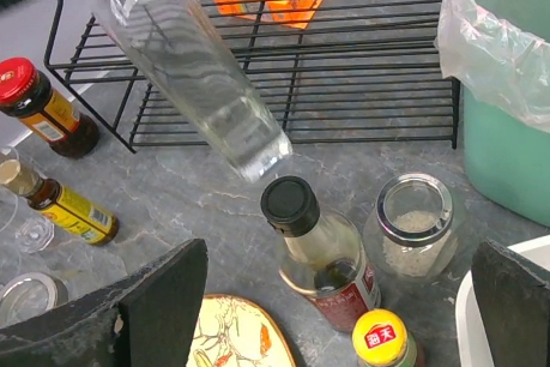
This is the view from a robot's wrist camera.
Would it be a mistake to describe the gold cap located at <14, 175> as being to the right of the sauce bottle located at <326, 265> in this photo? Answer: yes
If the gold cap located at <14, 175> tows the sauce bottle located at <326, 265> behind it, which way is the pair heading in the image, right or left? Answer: left
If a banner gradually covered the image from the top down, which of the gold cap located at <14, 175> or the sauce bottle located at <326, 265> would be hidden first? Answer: the gold cap
